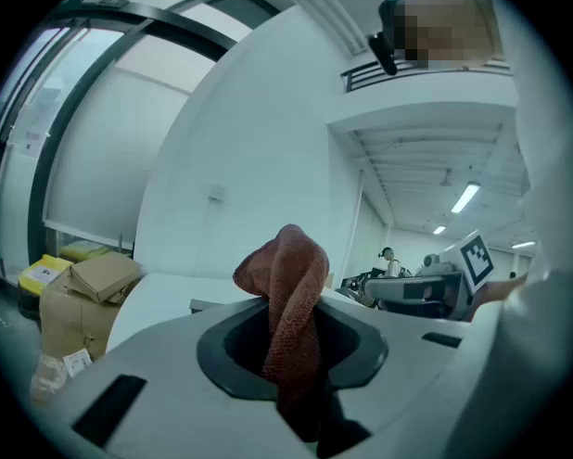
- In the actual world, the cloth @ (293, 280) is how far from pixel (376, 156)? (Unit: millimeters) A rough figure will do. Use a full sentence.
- As the crow flies, the cloth @ (293, 280) to pixel (376, 156) is 2483 millimeters.
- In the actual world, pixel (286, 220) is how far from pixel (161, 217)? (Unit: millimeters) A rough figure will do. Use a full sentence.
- As the crow flies, pixel (286, 220) to pixel (161, 217) is 839 millimeters.
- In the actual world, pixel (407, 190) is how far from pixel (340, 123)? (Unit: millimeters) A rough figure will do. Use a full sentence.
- As the crow flies, pixel (407, 190) to pixel (340, 123) is 2327 millimeters.
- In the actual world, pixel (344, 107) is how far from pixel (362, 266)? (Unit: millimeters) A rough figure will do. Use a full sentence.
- As the crow flies, pixel (344, 107) to pixel (362, 266) is 3493 millimeters.
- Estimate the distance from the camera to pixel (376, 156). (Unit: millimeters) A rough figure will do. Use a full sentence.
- The depth of pixel (376, 156) is 1787 millimeters.
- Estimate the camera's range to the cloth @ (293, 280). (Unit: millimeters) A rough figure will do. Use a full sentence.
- The cloth @ (293, 280) lies at roughly 89 millimeters from the camera.
